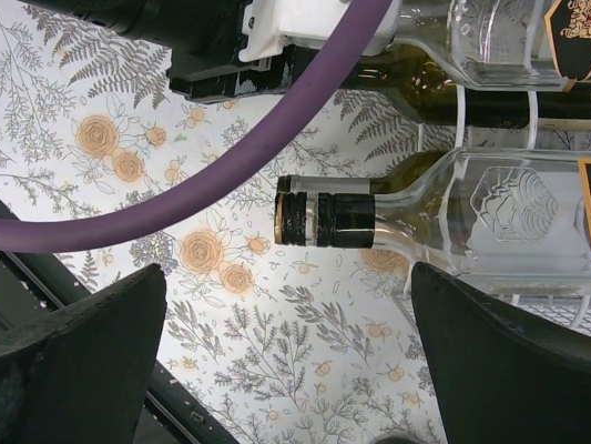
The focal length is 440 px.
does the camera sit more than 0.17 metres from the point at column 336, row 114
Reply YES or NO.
YES
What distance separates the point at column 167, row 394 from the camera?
The depth of the point at column 167, row 394 is 0.436 metres.
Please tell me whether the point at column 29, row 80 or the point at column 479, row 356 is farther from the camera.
Of the point at column 29, row 80 and the point at column 479, row 356, the one sitting further away is the point at column 29, row 80.
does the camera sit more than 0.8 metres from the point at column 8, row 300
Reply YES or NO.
NO
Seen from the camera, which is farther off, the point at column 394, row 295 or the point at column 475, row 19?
In terms of distance to the camera, between the point at column 394, row 295 and the point at column 475, row 19 the larger belongs to the point at column 394, row 295.
